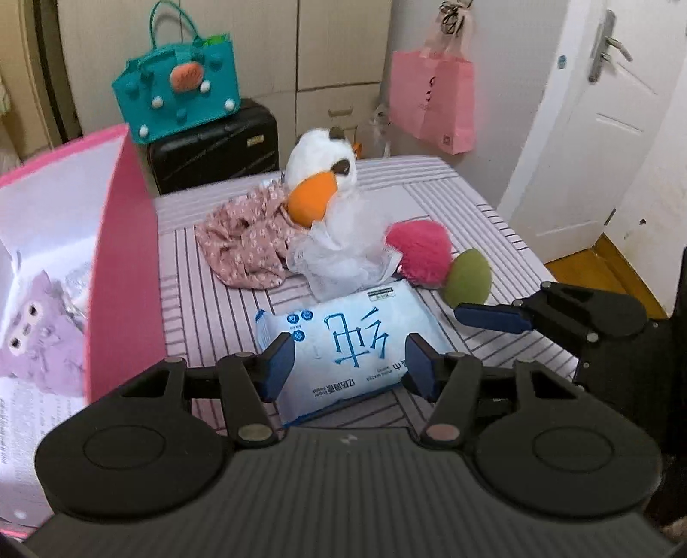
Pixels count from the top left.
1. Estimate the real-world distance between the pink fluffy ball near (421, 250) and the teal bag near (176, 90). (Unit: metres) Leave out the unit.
0.675
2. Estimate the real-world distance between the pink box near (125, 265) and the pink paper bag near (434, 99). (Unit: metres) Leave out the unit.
0.868
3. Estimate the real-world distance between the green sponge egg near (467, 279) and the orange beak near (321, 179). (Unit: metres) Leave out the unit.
0.143
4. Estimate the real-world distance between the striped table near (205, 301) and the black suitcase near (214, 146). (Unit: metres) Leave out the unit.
0.628
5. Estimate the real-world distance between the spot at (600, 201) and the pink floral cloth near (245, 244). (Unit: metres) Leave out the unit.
1.411
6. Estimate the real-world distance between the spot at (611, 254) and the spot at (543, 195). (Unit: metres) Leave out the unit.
0.893
